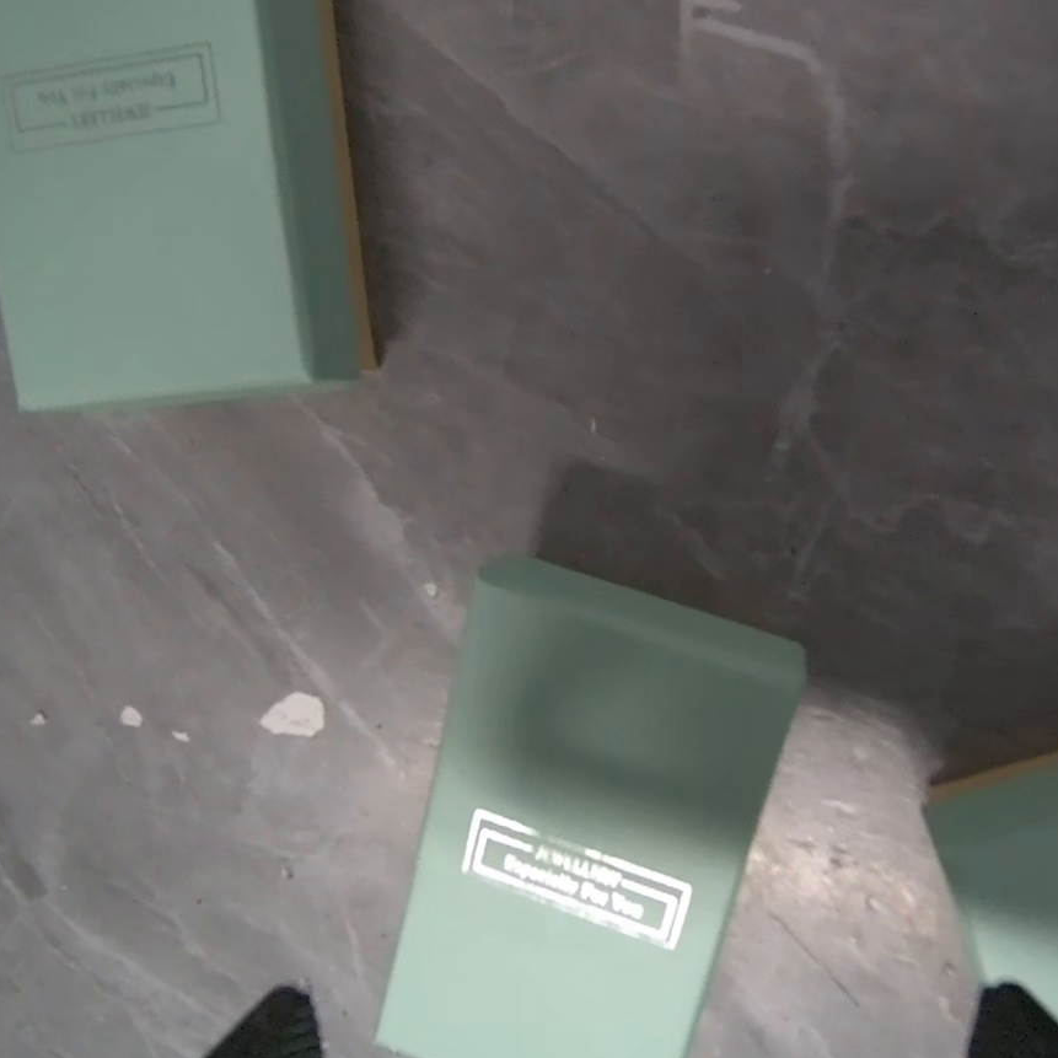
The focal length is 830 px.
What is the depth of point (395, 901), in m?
0.166
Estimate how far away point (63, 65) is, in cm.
11.9
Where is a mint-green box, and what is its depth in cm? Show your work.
Location: (622, 705)
Edges: (430, 803), (734, 898)
Apparent size = sqrt((734 - 430)^2 + (898 - 803)^2) = 318 px
Real size: about 4.8 cm
Depth = focal length * real size / apparent size = 830 * 4.8 / 318 = 12.5 cm
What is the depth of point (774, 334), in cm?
13.8
